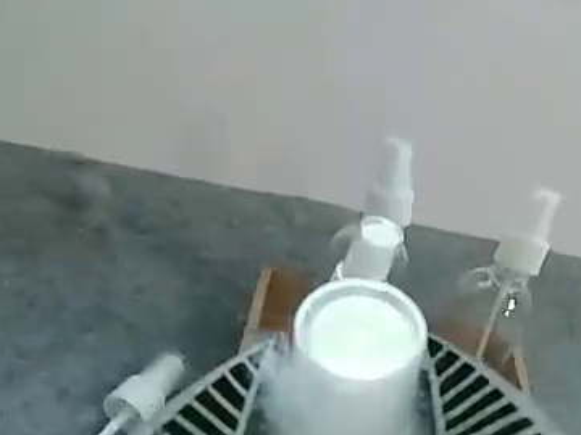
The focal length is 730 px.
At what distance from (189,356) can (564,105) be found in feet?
1.046

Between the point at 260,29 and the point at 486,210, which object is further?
the point at 486,210

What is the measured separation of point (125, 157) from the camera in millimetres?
502

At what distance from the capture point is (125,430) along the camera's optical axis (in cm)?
33.0

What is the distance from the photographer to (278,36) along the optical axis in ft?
1.525

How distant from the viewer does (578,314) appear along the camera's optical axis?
0.510m

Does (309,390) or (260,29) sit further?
(260,29)

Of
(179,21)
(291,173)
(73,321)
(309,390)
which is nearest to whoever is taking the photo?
(309,390)

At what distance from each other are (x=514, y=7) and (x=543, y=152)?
116 mm

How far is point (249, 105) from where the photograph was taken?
1.605 ft

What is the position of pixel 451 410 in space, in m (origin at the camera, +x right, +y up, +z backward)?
(0.024, -0.029, -0.108)

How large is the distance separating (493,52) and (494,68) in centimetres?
1.2

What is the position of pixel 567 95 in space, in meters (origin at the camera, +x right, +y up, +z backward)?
(0.195, 0.086, -0.508)

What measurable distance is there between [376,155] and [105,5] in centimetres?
20.2

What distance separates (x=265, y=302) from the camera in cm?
38.2

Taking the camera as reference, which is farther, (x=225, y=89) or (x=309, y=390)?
(x=225, y=89)

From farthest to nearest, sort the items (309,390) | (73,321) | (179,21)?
(179,21)
(73,321)
(309,390)

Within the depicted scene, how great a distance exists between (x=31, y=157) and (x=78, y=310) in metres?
0.139

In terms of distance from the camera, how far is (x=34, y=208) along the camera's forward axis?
0.438 meters

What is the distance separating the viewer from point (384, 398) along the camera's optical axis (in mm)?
113

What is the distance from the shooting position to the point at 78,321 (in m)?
0.378

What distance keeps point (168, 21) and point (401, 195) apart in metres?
0.205

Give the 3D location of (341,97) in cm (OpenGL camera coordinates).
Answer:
(3.4, 8.0, -49.2)
